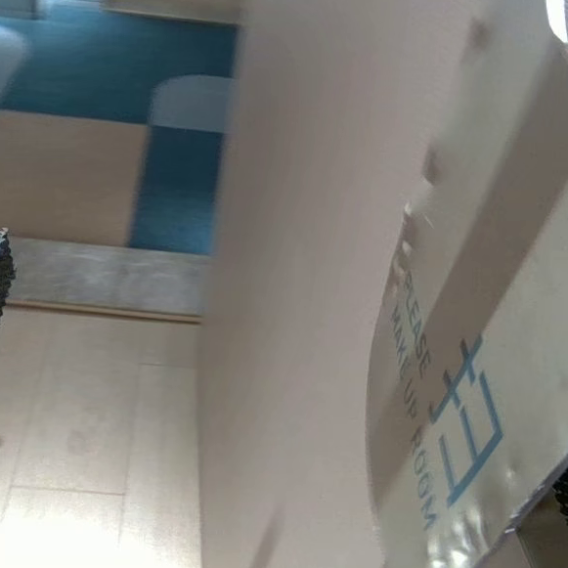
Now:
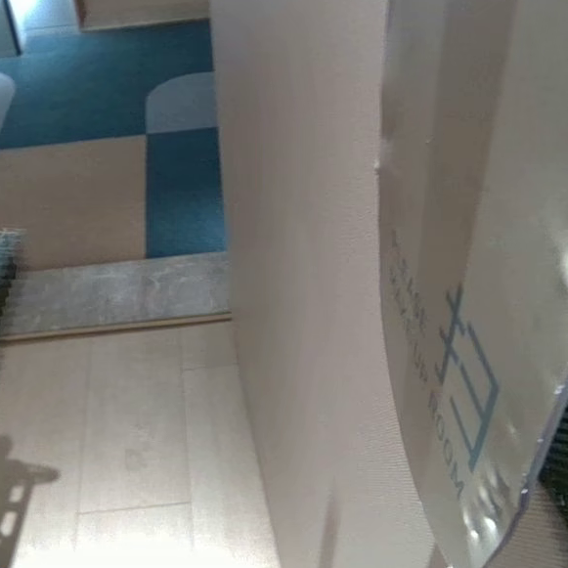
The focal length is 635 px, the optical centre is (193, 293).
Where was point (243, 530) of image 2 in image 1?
[173, 531]
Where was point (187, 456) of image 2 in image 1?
[131, 448]
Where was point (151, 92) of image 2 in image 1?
[160, 84]
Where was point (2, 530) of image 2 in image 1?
out of view
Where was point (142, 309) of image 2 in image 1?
[113, 296]
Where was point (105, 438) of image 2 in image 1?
[52, 416]
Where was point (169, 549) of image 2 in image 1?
[96, 537]
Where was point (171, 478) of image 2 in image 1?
[111, 467]
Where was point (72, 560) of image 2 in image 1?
out of view
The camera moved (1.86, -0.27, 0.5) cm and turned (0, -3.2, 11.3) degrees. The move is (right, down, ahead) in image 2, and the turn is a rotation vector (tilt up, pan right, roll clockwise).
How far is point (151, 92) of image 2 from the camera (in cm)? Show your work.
Same point in image 1: (160, 84)
Lens distortion: small
Corrected for the turn = (160, 84) rotated by (0, 3.2, -11.3) degrees = (155, 92)
Shift in x = 155 − 151 = 4 px, too small to triangulate
Depth by eye ≈ 242.2 cm
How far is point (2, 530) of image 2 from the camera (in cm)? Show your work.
Same point in image 1: out of view, so can't triangulate
Depth by eye ≈ 109.4 cm
